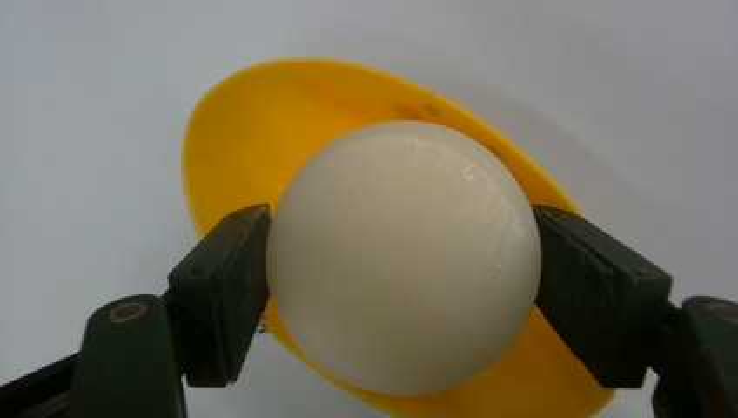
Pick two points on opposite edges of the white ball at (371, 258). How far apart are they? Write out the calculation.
True span: about 6.3 cm
Endpoints: (267, 258), (540, 258)
Apparent span = 540 - 267 = 273 px
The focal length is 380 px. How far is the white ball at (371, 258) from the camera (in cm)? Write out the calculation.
Distance = focal length * true span / apparent span = 380 * 6.3 / 273 = 8.8 cm
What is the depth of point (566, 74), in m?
0.145
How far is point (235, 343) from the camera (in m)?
0.071
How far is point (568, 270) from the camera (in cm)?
7.9
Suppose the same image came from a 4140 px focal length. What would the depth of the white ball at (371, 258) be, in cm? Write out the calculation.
Distance = focal length * true span / apparent span = 4140 * 6.3 / 273 = 95.5 cm
